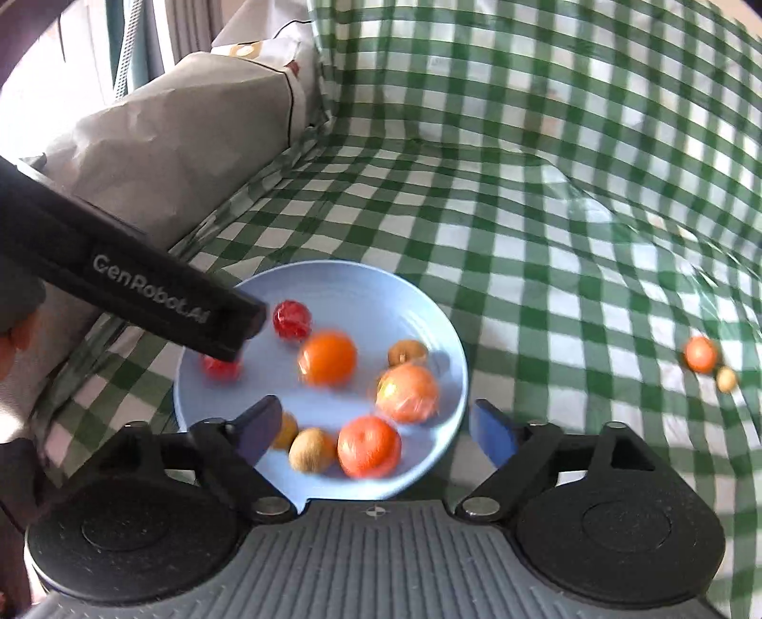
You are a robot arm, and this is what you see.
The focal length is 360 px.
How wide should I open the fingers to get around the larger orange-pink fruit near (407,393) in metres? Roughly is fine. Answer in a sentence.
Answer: I'd say 0.04 m.
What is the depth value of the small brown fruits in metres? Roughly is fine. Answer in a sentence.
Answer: Its depth is about 0.19 m.
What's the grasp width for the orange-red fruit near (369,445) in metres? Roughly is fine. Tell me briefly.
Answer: About 0.04 m.
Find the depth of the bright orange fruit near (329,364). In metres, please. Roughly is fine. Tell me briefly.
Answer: 0.23 m or so.
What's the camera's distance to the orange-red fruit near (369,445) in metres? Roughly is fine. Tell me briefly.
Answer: About 0.19 m.
